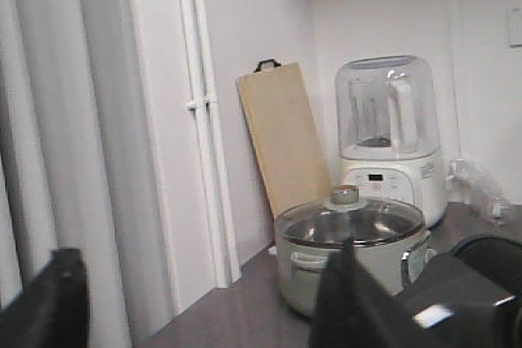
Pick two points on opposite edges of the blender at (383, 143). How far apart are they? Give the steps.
Physical size ≈ 20.5 cm
Edge pixels: (338, 148), (437, 139)
Size in pixels = sqrt((437 - 338)^2 + (148 - 139)^2) = 99 px
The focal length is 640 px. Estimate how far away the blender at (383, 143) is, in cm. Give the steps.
Depth = focal length * physical size / size in pixels = 640 * 20.5 / 99 = 132.5 cm
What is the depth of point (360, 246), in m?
0.954
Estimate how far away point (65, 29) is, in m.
0.913
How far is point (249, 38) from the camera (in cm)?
131.9
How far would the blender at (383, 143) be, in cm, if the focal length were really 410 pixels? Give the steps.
Depth = focal length * physical size / size in pixels = 410 * 20.5 / 99 = 84.9 cm
